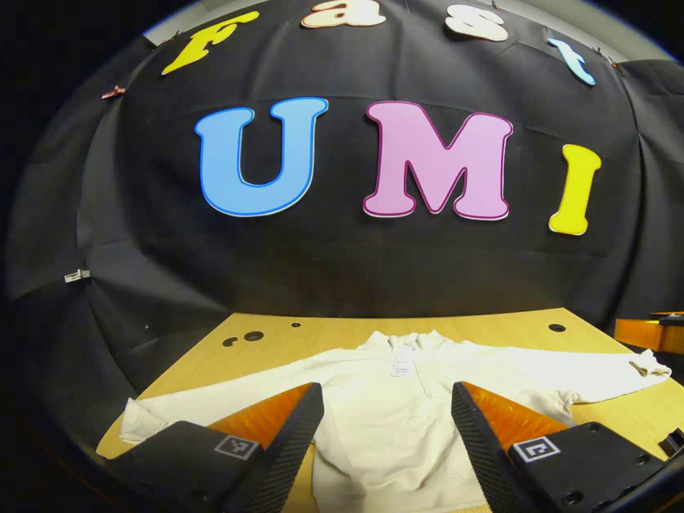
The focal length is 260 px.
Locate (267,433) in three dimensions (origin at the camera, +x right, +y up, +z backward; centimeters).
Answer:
(-3.7, -8.3, -8.4)

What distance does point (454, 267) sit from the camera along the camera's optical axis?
598mm

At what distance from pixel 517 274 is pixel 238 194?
29.53 inches

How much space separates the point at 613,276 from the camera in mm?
504

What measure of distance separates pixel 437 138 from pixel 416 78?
0.608 feet

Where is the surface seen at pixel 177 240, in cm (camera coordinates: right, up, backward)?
(-48.3, 6.1, -64.6)

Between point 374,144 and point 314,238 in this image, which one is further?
point 314,238

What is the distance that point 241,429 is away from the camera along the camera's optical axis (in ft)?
0.275

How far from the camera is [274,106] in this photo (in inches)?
19.45

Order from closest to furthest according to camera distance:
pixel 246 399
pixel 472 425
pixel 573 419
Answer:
pixel 472 425
pixel 573 419
pixel 246 399

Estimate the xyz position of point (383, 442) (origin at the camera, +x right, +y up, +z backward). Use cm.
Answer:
(4.3, -29.6, -27.2)

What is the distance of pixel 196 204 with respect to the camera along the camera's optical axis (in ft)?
1.974

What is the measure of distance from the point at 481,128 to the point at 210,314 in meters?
0.948

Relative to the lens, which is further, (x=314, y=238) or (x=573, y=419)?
(x=314, y=238)

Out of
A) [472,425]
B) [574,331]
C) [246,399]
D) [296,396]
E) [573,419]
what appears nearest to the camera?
[472,425]

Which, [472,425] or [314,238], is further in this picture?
[314,238]

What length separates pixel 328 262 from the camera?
0.637 m

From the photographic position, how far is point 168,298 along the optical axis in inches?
27.11

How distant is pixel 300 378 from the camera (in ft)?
1.474

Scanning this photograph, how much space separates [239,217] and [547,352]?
0.829 m

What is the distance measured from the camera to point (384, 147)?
1.656 feet

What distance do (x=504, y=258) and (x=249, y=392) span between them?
67.9 centimetres

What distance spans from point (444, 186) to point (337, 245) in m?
0.290
